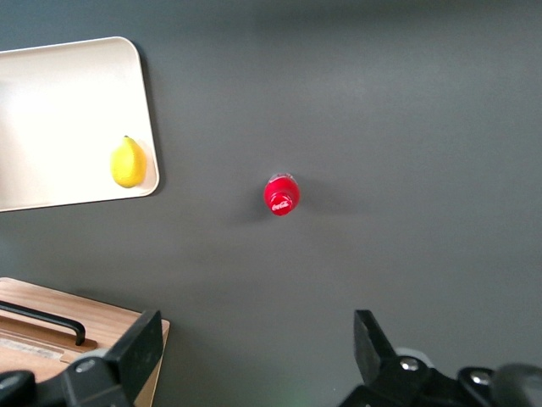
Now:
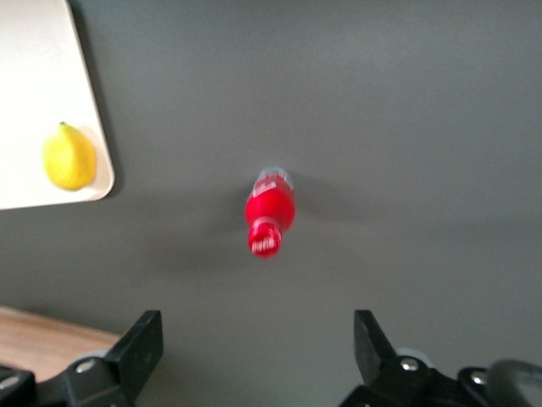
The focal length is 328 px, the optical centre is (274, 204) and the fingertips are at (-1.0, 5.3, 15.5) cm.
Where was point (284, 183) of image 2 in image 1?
[291, 180]
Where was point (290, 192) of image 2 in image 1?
[295, 186]
